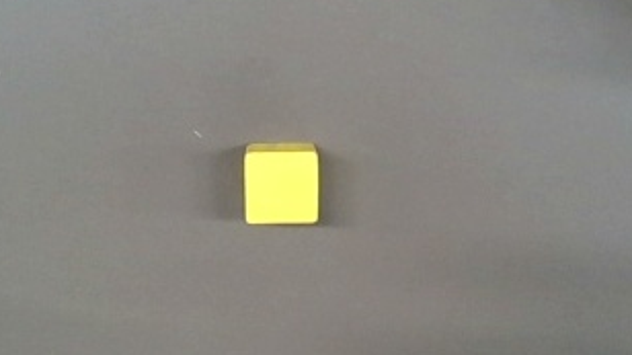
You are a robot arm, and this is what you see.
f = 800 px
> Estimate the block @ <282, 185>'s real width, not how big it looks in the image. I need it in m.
0.053 m
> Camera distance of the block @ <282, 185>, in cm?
Approximately 53.9 cm.
